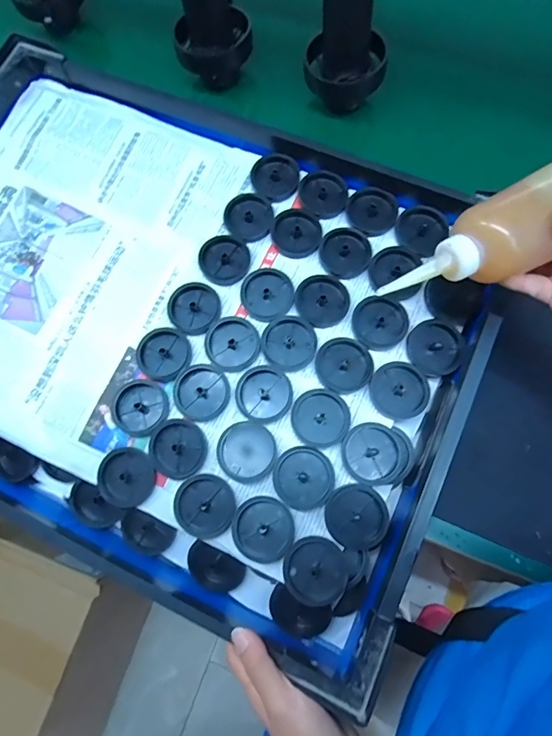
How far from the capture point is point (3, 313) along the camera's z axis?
448mm

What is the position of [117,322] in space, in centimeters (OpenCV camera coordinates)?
(-16.1, -4.6, 44.2)

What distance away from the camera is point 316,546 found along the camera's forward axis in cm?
37.3

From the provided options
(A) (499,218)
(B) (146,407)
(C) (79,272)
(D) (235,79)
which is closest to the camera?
(A) (499,218)

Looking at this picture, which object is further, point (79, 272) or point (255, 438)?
point (79, 272)

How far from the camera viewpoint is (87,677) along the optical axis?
1.041 m

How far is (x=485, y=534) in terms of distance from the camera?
0.417m

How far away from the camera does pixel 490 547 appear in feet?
1.358

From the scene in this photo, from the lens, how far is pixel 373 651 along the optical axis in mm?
322

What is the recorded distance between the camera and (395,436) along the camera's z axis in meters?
0.391

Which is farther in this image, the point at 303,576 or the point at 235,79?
the point at 235,79

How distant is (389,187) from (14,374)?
1.401ft

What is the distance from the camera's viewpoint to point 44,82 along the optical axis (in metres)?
0.503

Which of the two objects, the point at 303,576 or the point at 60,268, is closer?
the point at 303,576

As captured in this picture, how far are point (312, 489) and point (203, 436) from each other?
0.367ft

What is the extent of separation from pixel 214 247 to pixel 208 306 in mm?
65

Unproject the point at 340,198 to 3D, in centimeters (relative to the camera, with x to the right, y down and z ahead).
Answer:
(6.9, -18.3, 46.8)

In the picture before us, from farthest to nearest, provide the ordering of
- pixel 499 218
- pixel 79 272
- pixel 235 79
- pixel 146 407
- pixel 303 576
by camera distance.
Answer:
pixel 235 79
pixel 79 272
pixel 146 407
pixel 303 576
pixel 499 218

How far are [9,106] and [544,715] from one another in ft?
2.267

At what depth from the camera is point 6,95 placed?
0.486m

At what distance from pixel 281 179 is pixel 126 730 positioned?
4.444 ft

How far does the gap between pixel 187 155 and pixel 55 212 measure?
0.516ft

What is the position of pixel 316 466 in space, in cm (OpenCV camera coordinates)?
(3.6, 8.8, 38.7)
